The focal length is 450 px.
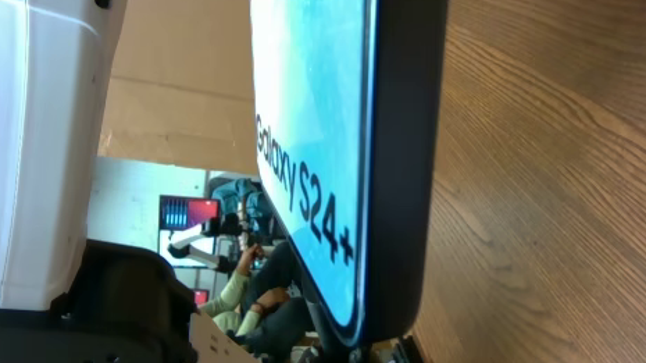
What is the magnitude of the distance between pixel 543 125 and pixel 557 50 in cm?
6.6

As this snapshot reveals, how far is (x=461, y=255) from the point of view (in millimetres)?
494

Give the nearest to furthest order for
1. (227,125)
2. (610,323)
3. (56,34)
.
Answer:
(56,34)
(610,323)
(227,125)

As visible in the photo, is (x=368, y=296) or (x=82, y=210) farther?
(x=82, y=210)

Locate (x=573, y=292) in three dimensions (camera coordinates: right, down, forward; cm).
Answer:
(19.7, 8.7, 33.7)

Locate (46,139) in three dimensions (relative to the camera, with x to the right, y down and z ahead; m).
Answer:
(-0.131, -0.019, 0.224)

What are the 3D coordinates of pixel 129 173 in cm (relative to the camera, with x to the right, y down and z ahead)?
(-146.6, -5.9, 354.4)

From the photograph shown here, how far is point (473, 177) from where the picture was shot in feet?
1.613

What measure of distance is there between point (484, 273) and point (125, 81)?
2.136 feet

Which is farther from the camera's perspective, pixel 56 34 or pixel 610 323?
pixel 610 323

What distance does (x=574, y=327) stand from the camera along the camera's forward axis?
33.1 centimetres

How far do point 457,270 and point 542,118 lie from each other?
19.4 cm

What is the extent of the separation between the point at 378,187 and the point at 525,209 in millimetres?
401

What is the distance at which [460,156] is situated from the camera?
1.715ft

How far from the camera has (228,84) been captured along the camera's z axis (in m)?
0.807

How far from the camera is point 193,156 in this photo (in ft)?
2.769

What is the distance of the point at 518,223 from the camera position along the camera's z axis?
0.410 metres

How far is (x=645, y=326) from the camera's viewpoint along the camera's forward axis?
0.276m

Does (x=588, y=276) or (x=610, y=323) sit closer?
(x=610, y=323)

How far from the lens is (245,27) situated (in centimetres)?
77.6

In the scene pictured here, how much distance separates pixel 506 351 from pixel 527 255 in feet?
0.307

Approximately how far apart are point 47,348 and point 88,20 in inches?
6.99

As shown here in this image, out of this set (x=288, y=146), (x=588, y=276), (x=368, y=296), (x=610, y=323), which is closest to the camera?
(x=368, y=296)
